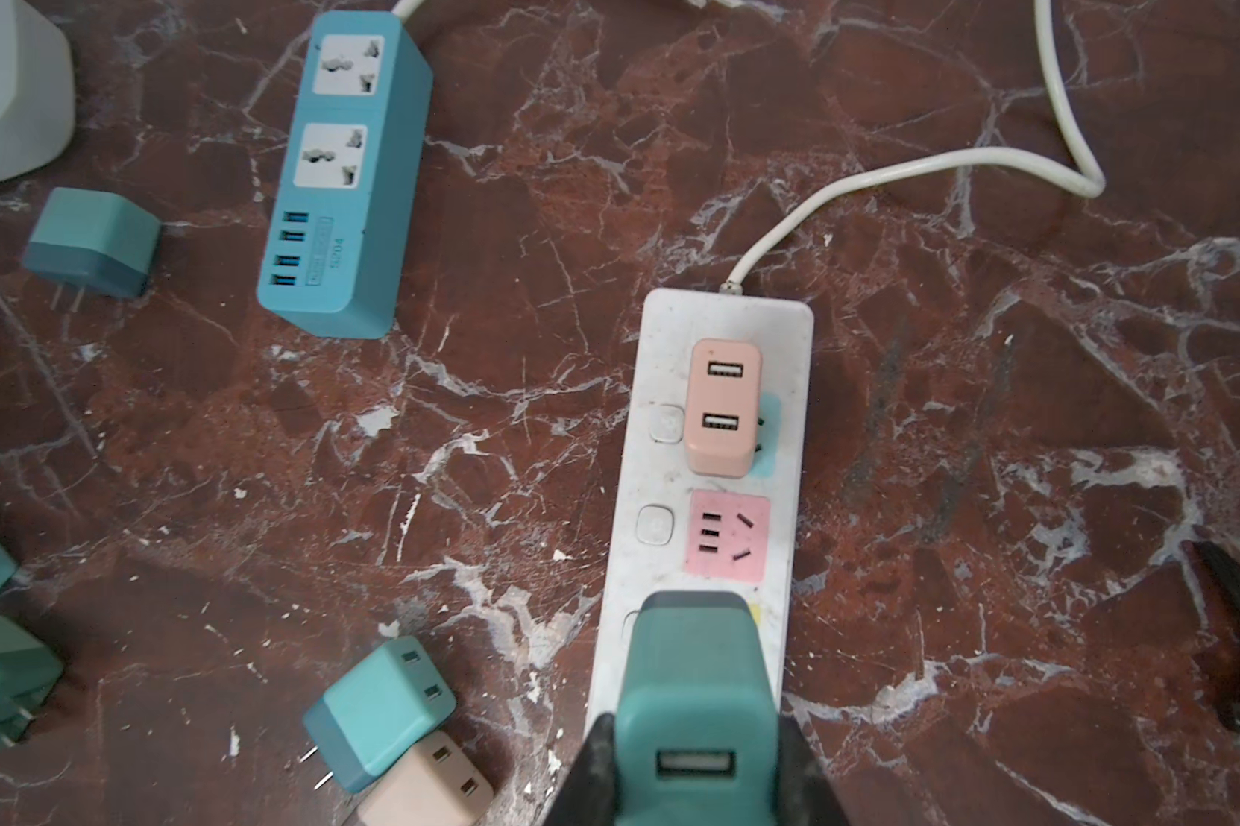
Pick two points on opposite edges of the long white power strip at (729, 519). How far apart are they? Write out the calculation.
Real size ~ 7.8 cm
Edges: (615, 507), (795, 526)
Apparent size = sqrt((795 - 615)**2 + (526 - 507)**2) = 181 px
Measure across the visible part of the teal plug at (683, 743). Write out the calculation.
Real size ~ 2.5 cm
Edges: (615, 743), (777, 743)
Apparent size = 777 - 615 = 162 px
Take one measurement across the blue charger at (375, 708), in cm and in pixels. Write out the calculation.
Real size ~ 4.1 cm
Edges: (346, 673), (408, 748)
Apparent size = sqrt((408 - 346)**2 + (748 - 673)**2) = 97 px
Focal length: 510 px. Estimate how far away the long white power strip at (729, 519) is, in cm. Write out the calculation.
Distance = focal length * real size / apparent size = 510 * 7.8 / 181 = 22.0 cm
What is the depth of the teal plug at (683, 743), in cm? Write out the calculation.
Distance = focal length * real size / apparent size = 510 * 2.5 / 162 = 7.9 cm
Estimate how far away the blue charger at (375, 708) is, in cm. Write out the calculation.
Distance = focal length * real size / apparent size = 510 * 4.1 / 97 = 21.6 cm
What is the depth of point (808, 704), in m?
0.231
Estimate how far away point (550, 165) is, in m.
0.283
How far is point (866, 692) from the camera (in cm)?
23.1
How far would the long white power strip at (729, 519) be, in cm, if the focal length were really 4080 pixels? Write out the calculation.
Distance = focal length * real size / apparent size = 4080 * 7.8 / 181 = 175.8 cm
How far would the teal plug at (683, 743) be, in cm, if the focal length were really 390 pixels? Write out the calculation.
Distance = focal length * real size / apparent size = 390 * 2.5 / 162 = 6.0 cm
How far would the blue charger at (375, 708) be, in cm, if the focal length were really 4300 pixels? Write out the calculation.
Distance = focal length * real size / apparent size = 4300 * 4.1 / 97 = 181.8 cm
